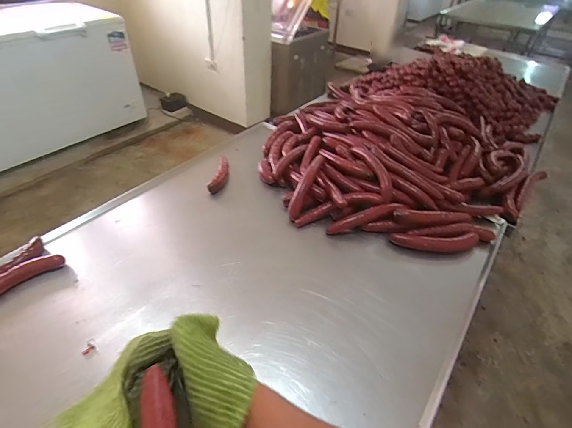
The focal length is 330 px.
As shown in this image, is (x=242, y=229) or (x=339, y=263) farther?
(x=242, y=229)

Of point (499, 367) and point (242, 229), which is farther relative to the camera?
point (499, 367)

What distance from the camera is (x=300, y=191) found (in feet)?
3.560

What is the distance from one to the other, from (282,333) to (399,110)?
1031 mm

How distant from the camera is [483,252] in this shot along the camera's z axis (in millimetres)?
1074

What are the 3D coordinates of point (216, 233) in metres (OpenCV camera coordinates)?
(-0.225, 0.063, 1.071)

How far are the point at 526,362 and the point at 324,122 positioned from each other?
66.09 inches

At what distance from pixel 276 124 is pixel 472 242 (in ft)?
3.222

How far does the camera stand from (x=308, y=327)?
0.823 metres

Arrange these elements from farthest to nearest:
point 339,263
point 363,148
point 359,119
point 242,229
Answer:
point 359,119, point 363,148, point 242,229, point 339,263

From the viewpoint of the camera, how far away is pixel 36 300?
0.839 meters

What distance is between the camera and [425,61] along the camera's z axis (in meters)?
1.691

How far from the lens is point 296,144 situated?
144.4 cm

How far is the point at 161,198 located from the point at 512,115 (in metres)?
1.763

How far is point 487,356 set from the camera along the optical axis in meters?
1.761

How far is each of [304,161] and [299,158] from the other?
25 millimetres

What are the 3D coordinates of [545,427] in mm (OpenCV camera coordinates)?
(1200, 990, 1524)

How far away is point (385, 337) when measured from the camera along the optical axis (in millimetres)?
833

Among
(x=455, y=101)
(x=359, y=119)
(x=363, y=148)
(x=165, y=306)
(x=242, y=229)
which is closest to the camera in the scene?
(x=165, y=306)

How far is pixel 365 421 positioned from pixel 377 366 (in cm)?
12.9

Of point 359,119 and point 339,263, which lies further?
point 359,119

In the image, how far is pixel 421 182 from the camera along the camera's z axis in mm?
1159

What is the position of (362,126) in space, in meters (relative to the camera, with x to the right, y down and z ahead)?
(0.317, -0.367, 1.375)
